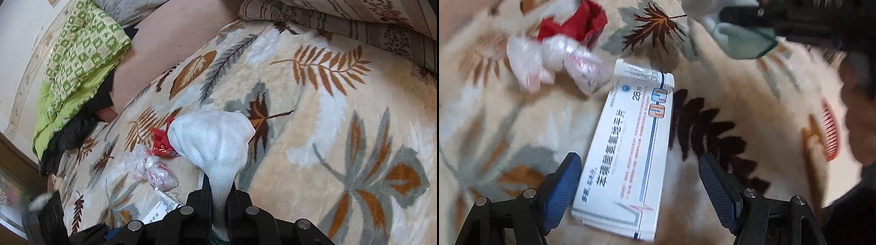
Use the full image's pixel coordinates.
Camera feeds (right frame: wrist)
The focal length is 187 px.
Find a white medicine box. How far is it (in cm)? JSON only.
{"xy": [630, 155], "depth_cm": 12.5}
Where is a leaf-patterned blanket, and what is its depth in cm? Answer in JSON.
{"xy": [748, 92], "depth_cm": 17.1}
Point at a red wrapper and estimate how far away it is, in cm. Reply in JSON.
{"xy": [578, 24], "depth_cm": 17.1}
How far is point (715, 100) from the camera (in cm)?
16.1
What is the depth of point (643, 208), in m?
0.10
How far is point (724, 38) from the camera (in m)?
0.13
